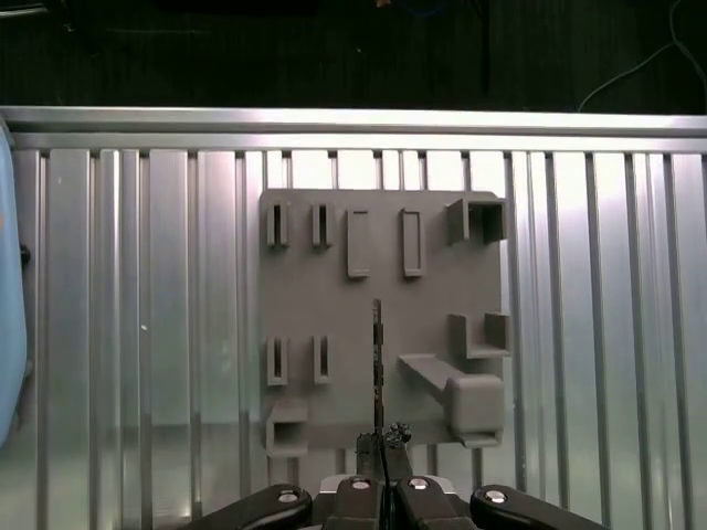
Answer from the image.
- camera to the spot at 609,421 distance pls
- roughly 394 mm
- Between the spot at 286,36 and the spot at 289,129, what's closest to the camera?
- the spot at 289,129
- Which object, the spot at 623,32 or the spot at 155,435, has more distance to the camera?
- the spot at 623,32
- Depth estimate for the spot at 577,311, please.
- roughly 395 mm
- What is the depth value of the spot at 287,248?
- roughly 364 mm
